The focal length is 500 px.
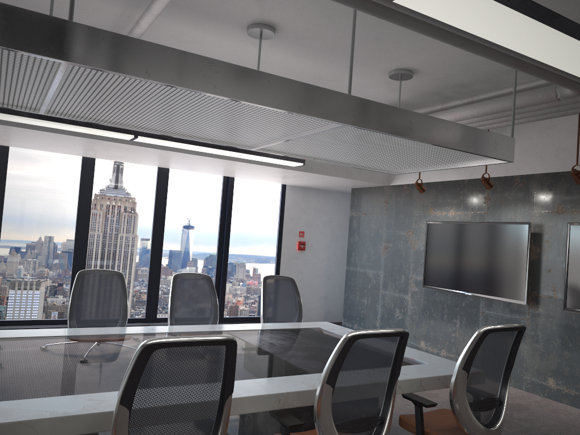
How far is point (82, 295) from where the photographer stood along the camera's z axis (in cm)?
429

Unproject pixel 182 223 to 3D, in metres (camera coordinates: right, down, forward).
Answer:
(-1.79, 0.10, 8.36)

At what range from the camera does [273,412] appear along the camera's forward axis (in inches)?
104

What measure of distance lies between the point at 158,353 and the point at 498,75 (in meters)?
4.51

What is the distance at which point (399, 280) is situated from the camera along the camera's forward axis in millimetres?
7733

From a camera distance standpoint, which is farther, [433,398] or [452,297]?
[452,297]

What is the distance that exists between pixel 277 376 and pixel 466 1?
217cm

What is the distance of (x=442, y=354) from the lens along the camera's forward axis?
22.6 feet

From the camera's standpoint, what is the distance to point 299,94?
2.96m

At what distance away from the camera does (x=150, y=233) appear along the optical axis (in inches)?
318

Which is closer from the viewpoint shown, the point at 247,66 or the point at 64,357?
the point at 64,357

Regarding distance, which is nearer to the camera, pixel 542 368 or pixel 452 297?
pixel 542 368

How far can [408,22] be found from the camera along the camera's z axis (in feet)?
9.17

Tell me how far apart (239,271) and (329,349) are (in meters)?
5.16

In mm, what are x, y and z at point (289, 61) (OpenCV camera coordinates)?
(-9, -1581, 5088)

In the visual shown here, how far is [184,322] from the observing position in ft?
15.1

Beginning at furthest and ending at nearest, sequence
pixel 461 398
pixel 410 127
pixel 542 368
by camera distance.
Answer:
pixel 542 368 > pixel 410 127 > pixel 461 398

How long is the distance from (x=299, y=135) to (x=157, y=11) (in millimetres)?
1350

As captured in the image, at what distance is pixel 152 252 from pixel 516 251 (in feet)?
17.5

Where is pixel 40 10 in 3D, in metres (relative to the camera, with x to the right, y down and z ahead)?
(-2.14, -1.77, 4.30)

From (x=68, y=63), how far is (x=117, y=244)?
19.2ft

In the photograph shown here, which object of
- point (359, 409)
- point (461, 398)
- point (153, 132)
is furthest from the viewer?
point (153, 132)

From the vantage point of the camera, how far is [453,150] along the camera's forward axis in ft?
12.5
